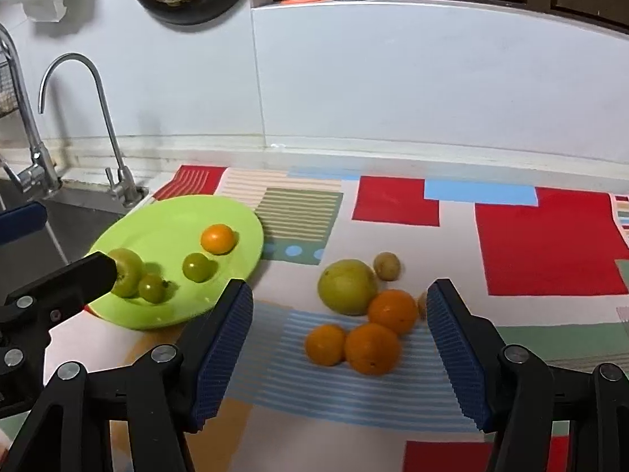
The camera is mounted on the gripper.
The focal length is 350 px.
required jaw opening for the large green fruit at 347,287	5 centimeters.
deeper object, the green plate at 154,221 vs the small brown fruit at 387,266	The green plate.
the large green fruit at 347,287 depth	28 centimeters.
